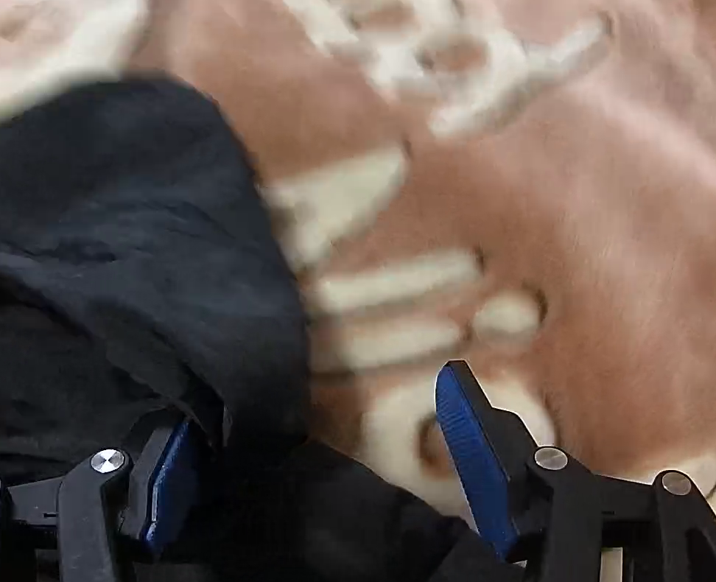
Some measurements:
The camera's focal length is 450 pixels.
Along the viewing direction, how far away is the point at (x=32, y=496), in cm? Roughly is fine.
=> Its depth is about 7 cm.
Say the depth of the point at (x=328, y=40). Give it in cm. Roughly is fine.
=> The depth is 29 cm.
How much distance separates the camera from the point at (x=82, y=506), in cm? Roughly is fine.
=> Close to 6 cm.
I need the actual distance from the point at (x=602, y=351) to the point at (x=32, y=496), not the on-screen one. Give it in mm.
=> The distance is about 199 mm.
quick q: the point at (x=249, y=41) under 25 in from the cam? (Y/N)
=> Y
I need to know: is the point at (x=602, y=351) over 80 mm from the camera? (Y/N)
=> Y
